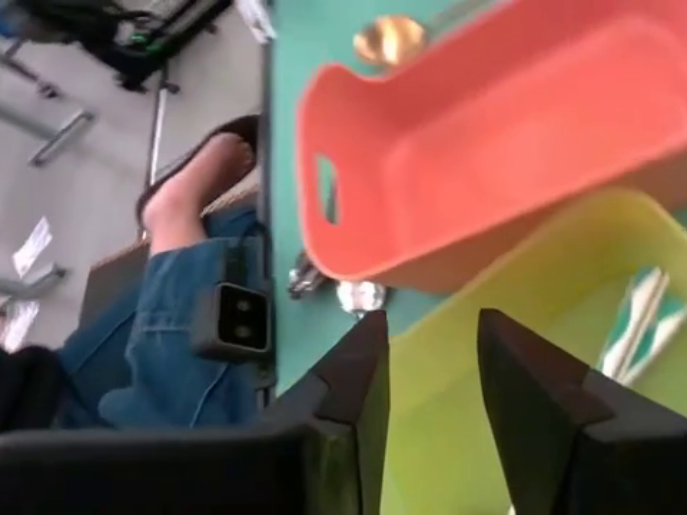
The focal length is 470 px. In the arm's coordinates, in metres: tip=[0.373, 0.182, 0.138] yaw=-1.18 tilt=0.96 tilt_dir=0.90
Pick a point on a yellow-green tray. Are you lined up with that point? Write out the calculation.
Yellow-green tray: pixel (573, 286)
Spot straight below the gripper: (579, 400)
Gap right in the picture: about 0.010 m
Gap up in the picture: about 0.047 m
Picture right, in the arm's axes = (cos(yaw), sin(yaw)) = (cos(-1.18), sin(-1.18)) = (0.381, -0.925)
Picture up, in the arm's axes = (-sin(yaw), cos(yaw)) = (0.925, 0.381)
Move = gap right * picture right + gap up * picture up = 0.010 * (0.381, -0.925) + 0.047 * (0.925, 0.381) = (0.047, 0.009) m
Goal = tip + move = (0.373, 0.182) + (0.047, 0.009) = (0.420, 0.191) m
Length of the move = sqrt(0.047^2 + 0.009^2) = 0.048 m
Lined up (within 0.02 m)? 0.048 >= 0.02, so no
